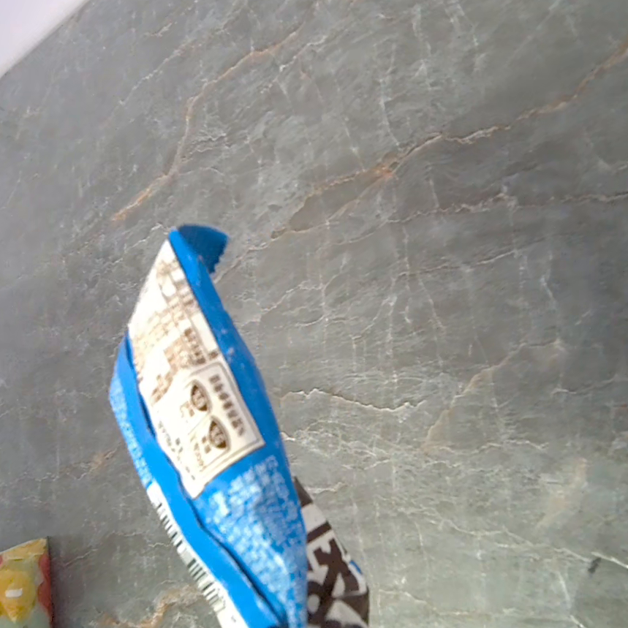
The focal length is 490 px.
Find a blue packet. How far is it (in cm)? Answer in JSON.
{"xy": [275, 574], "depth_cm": 8.9}
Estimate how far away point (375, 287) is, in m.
0.22
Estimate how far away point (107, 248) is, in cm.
37.2
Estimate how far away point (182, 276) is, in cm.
10.4
